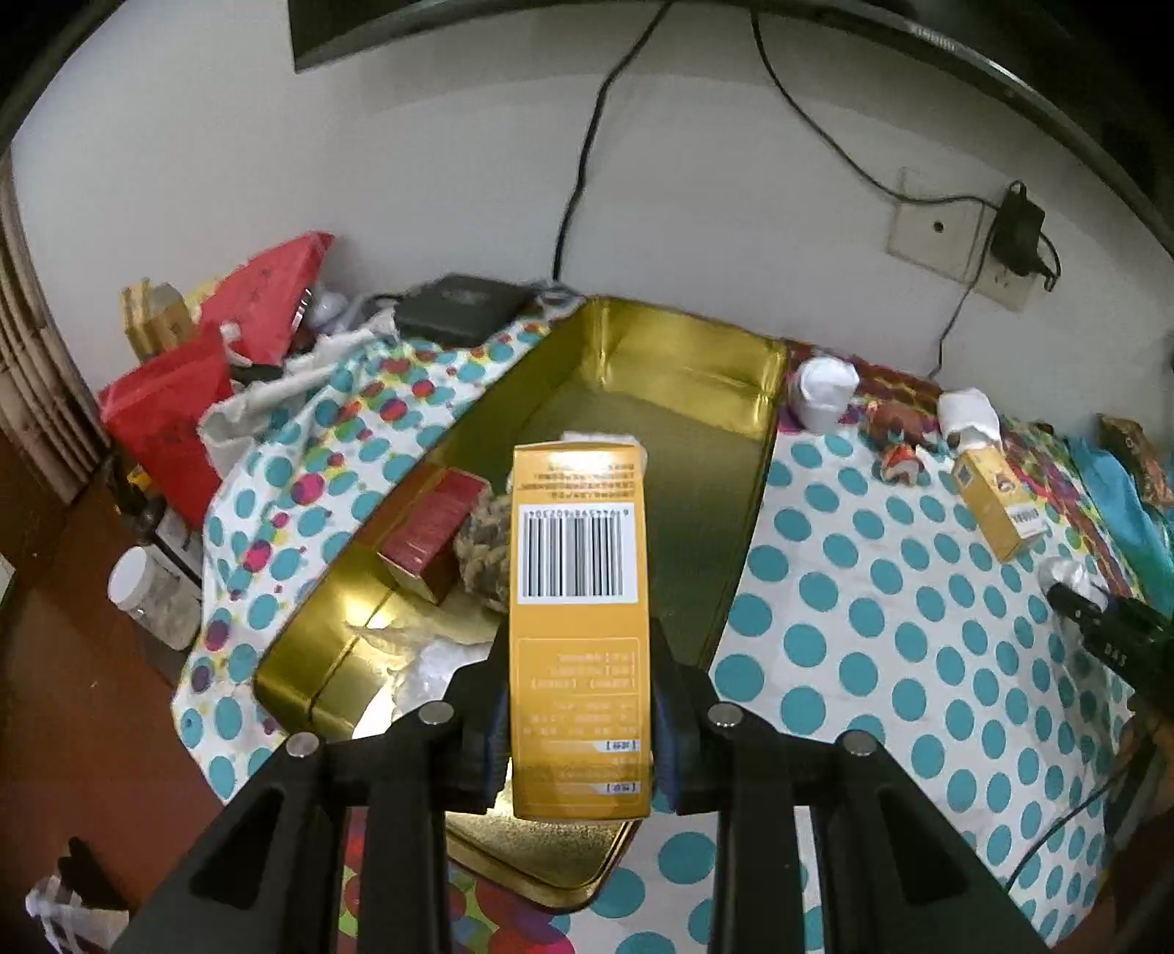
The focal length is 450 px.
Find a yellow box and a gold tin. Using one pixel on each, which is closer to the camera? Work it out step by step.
Yellow box: at (580, 733), depth ≈ 8.3 cm
Gold tin: at (690, 385), depth ≈ 31.8 cm
Depths: 8.3 < 31.8
Closer to the camera: yellow box
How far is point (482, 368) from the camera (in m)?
0.346
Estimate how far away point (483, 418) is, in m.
0.244
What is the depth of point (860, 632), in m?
0.198
